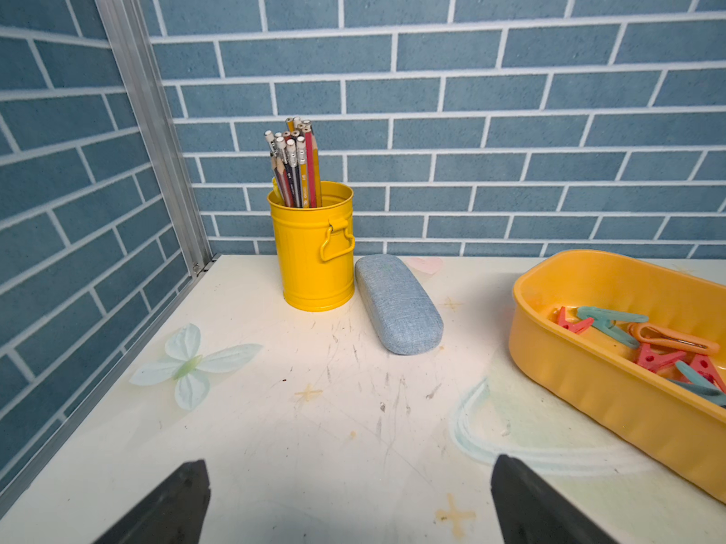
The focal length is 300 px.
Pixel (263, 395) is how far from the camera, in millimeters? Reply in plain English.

From where the picture was taken, pixel (263, 395) is about 255 mm away.

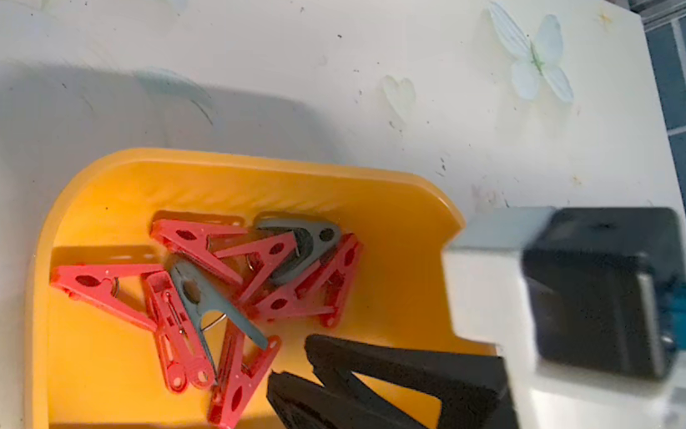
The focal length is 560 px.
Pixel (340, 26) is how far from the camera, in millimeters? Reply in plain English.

From where the picture was taken, pixel (340, 26) is about 407 mm away.

